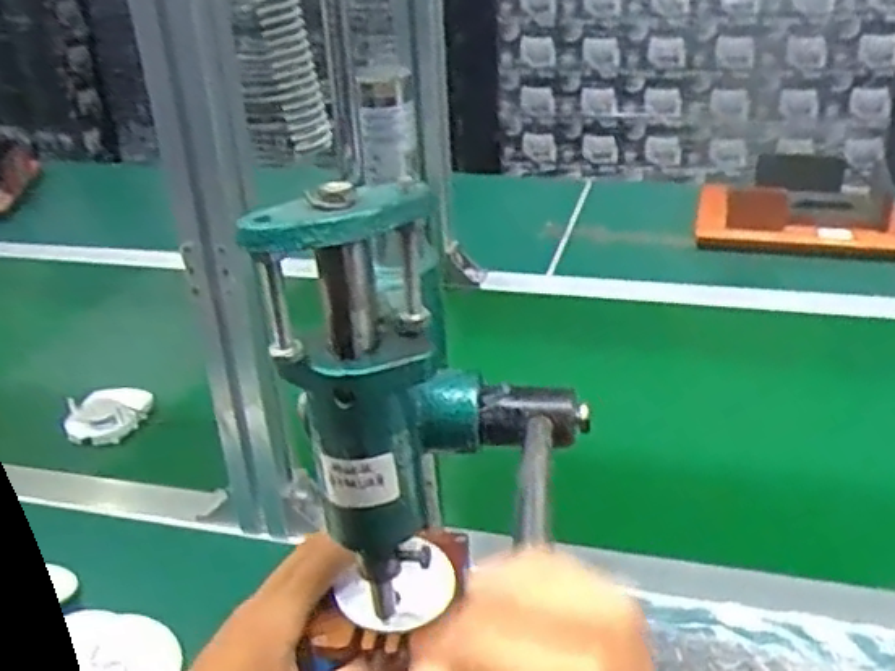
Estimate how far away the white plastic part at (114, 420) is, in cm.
82.5
